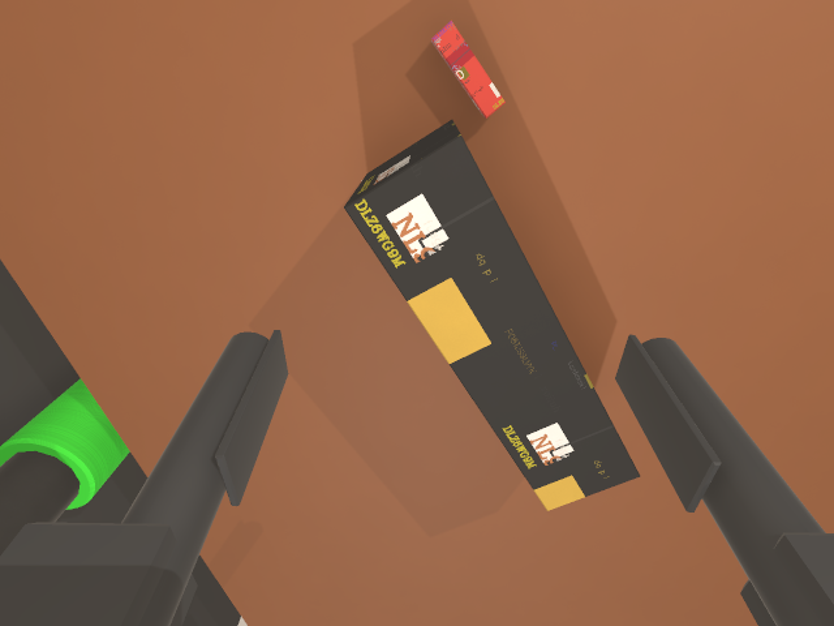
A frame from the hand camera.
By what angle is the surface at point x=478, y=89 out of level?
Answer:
1 deg.
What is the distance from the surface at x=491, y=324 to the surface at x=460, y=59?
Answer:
153 millimetres.
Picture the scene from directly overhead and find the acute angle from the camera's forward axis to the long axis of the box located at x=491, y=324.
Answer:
34 deg.
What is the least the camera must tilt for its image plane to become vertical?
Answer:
63 deg.
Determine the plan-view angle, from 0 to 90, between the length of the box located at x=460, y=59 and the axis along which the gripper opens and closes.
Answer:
50 deg.
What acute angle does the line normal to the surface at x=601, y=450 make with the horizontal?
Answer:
90 deg.
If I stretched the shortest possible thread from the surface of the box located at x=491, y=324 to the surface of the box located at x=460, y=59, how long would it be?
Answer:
16 millimetres.
